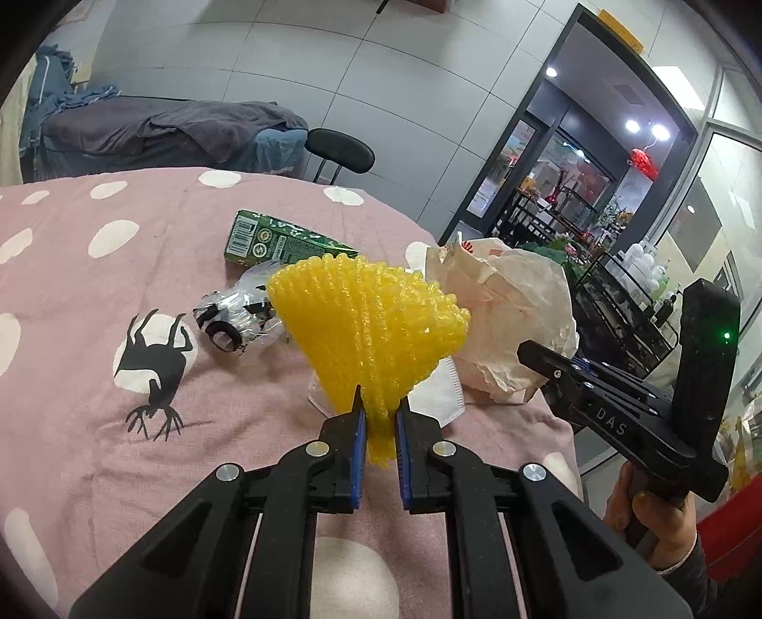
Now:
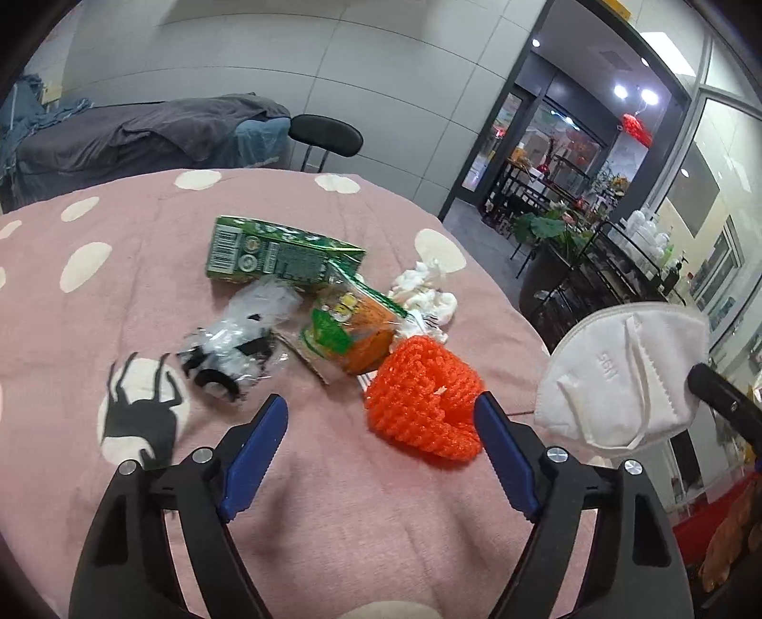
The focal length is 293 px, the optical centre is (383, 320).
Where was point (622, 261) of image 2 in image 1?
[617, 291]
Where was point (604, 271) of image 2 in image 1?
[599, 301]
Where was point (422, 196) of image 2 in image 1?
[427, 217]
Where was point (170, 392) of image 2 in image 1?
[182, 341]
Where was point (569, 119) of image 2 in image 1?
[581, 152]
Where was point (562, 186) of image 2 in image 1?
[568, 218]
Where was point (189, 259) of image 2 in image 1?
[208, 243]
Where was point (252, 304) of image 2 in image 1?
[260, 278]
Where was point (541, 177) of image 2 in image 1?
[548, 208]
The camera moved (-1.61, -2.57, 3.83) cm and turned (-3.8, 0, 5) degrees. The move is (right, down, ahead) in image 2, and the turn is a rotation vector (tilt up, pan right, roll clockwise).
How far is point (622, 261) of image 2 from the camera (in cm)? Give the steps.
Same point in image 1: (617, 291)
Lens distortion: too large to triangulate
Depth by eye ≈ 90.2 cm
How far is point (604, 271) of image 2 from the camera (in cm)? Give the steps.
Same point in image 1: (599, 301)
Lens distortion: too large to triangulate
Depth by eye ≈ 100.5 cm
